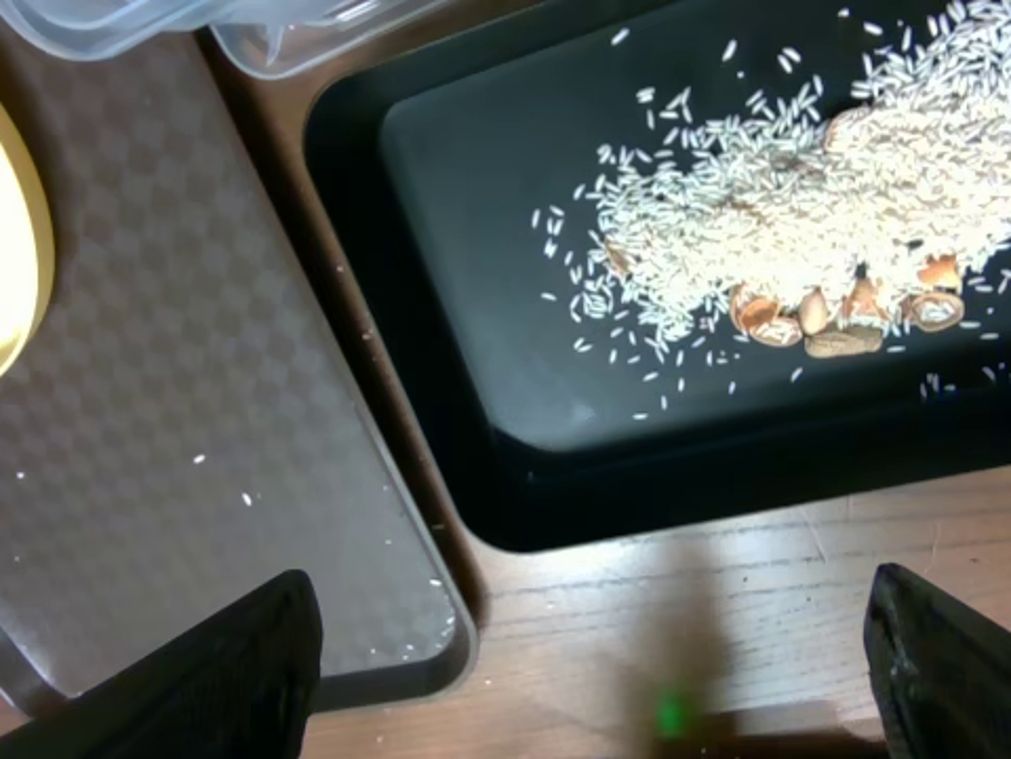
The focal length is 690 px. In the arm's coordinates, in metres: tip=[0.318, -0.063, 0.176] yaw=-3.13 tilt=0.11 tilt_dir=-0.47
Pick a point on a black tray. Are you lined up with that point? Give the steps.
Black tray: at (456, 133)
Spot straight below the gripper: (628, 290)
Gap right in the image ≈ -0.065 m
Gap up in the image ≈ 0.058 m
Image right, in the arm's axes = (cos(yaw), sin(yaw)) = (cos(-3.13), sin(-3.13)) = (-1.000, -0.012)
Image up, in the arm's axes = (-sin(yaw), cos(yaw)) = (0.012, -1.000)
Move = gap right × image right + gap up × image up = -0.065 × (-1.000, -0.012) + 0.058 × (0.012, -1.000) = (0.066, -0.057) m
Goal = tip + move = (0.318, -0.063) + (0.066, -0.057) = (0.384, -0.120) m
Distance to move = √(0.066² + (-0.057)²) = 0.087 m
Lined up (within 0.02 m)? 0.087 ≥ 0.02, so no
